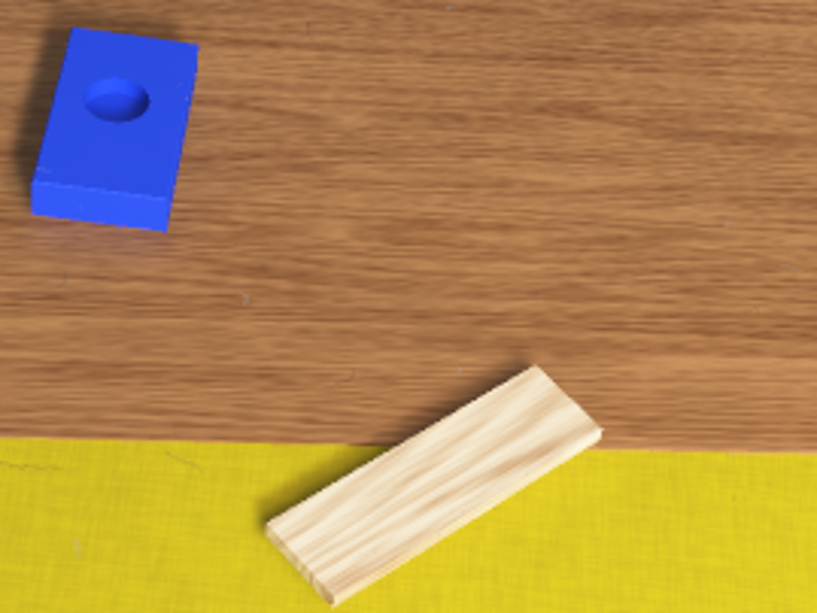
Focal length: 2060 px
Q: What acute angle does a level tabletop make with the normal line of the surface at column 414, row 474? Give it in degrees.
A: 90°
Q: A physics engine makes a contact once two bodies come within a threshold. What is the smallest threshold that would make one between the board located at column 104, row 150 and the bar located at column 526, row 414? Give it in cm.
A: 10.5 centimeters
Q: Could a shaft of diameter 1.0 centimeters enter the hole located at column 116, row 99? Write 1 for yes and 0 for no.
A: 1
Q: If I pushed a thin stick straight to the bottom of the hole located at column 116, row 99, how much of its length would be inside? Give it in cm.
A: 0.6 centimeters
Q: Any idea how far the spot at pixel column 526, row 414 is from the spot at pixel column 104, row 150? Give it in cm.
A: 15.2 centimeters
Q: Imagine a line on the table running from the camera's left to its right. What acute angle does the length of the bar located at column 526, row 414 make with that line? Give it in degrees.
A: 40°
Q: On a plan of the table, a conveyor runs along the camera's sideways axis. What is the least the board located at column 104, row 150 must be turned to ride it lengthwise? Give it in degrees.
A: 87°
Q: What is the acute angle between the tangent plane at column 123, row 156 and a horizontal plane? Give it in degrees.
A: 0°
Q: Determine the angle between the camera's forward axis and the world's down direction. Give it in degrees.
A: 43°
